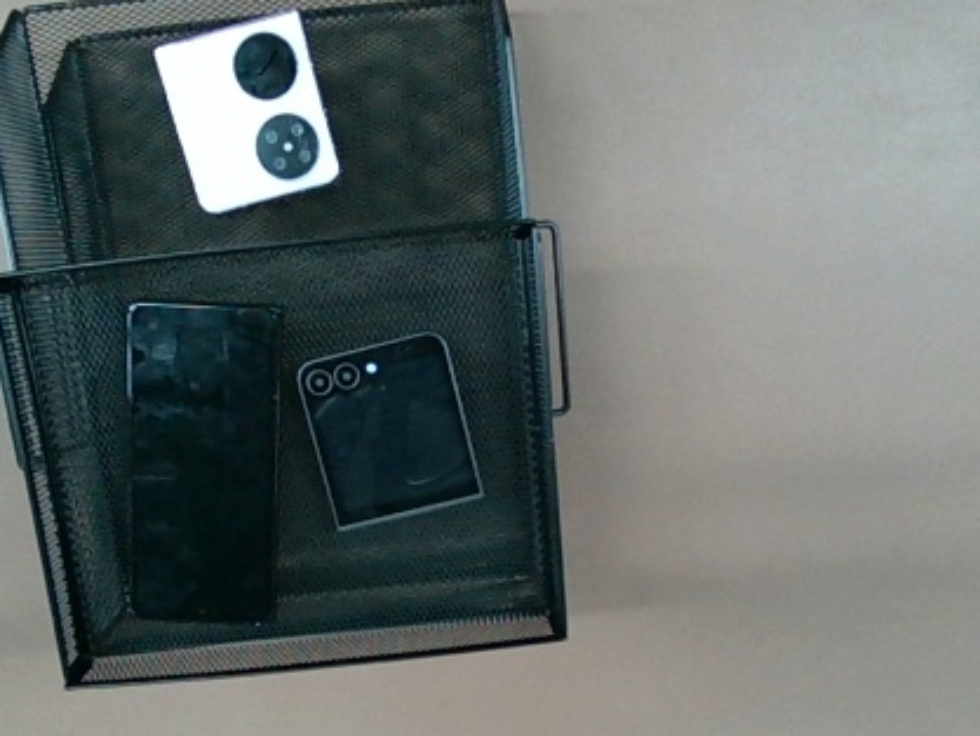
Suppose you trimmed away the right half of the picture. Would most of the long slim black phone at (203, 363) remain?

Yes.

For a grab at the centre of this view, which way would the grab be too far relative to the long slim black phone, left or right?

Right.

